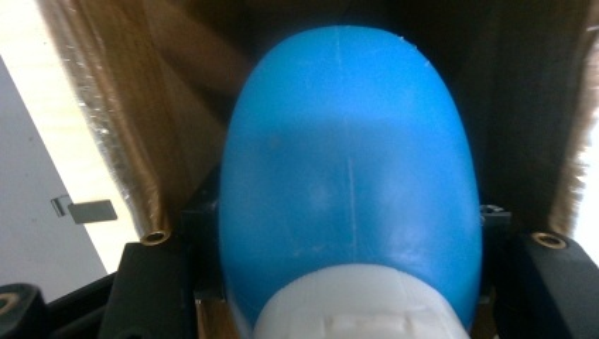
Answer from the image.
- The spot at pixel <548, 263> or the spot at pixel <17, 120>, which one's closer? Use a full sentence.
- Of the spot at pixel <17, 120> and the spot at pixel <548, 263>, the one in front from the camera's view is the spot at pixel <548, 263>.
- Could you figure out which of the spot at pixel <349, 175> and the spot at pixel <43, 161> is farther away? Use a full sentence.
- Between the spot at pixel <349, 175> and the spot at pixel <43, 161>, the one lying at greater depth is the spot at pixel <43, 161>.
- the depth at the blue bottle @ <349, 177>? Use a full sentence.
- In this image, the depth of the blue bottle @ <349, 177> is roughly 6.2 centimeters.
